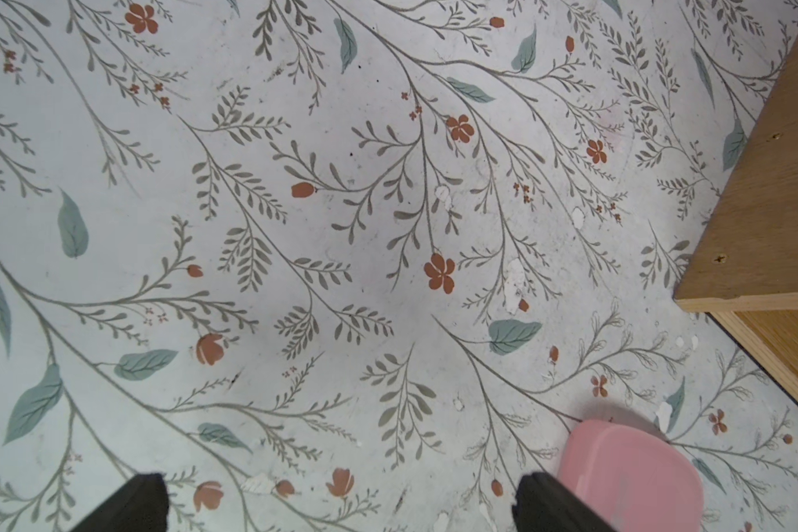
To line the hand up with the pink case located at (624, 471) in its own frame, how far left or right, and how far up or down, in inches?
right by 5.6 / down by 3.6
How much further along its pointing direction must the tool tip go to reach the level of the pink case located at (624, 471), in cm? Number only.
7.5
